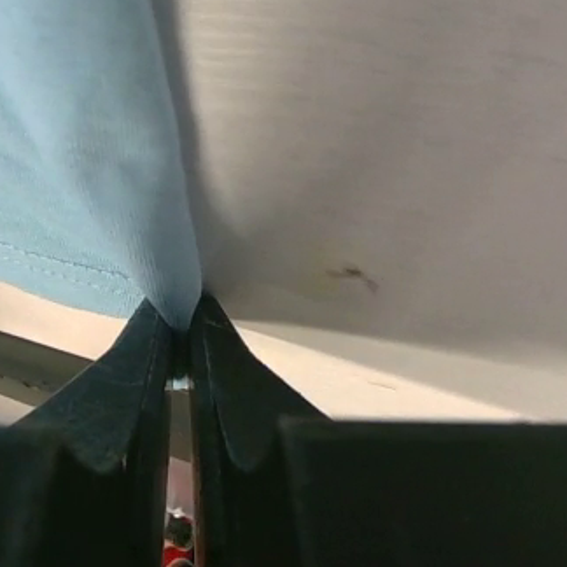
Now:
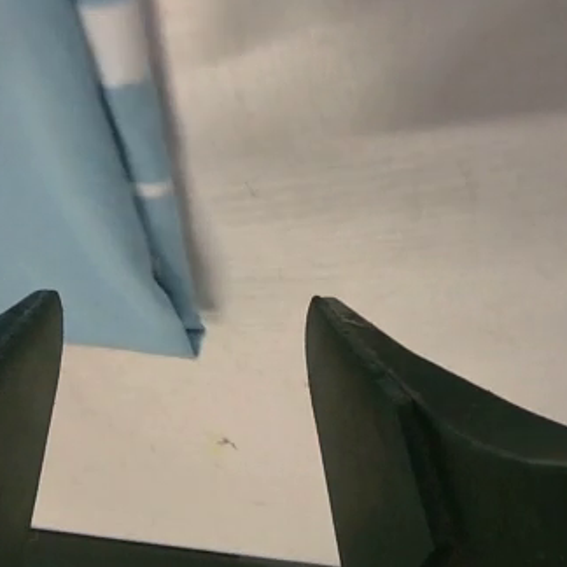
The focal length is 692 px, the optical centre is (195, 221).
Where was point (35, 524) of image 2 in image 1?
out of view
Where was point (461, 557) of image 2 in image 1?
on the gripper
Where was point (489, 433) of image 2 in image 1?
on the gripper
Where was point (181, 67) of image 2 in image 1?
out of view
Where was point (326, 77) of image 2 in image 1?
out of view
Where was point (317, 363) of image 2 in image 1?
on the gripper
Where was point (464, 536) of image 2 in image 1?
on the gripper
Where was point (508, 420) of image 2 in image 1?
on the gripper
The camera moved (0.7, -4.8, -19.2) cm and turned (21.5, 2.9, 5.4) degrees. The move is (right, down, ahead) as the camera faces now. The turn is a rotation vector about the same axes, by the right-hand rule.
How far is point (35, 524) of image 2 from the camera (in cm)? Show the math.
In image 1: out of view, so can't triangulate
Depth ≈ 41.4 cm
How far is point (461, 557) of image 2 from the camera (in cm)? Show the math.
In image 1: it moves with the camera, so can't triangulate
Depth ≈ 6.6 cm
